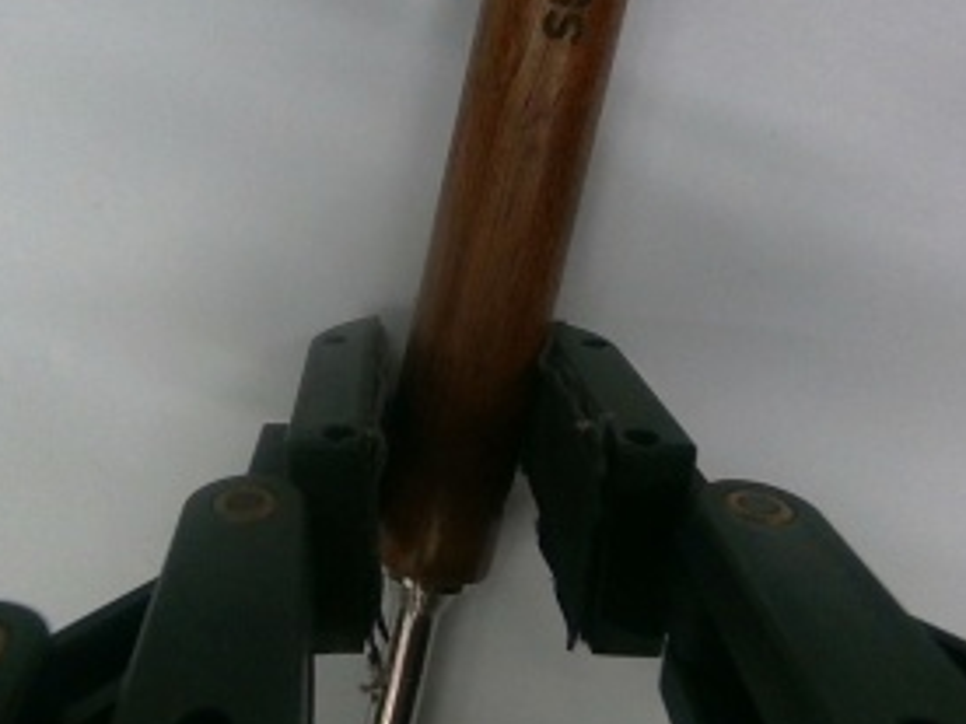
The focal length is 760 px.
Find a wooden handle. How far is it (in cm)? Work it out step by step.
Pixel: (512, 232)
Opposite edges: (431, 239), (561, 268)
Size in the image = √((561 - 431)² + (268 - 239)²) = 133 px
True size ≈ 1.6 cm
Distance from the camera = focal length · true size / size in the image = 760 · 1.6 / 133 = 9.1 cm
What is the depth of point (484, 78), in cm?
8.7
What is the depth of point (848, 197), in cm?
11.3
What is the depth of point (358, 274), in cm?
11.3
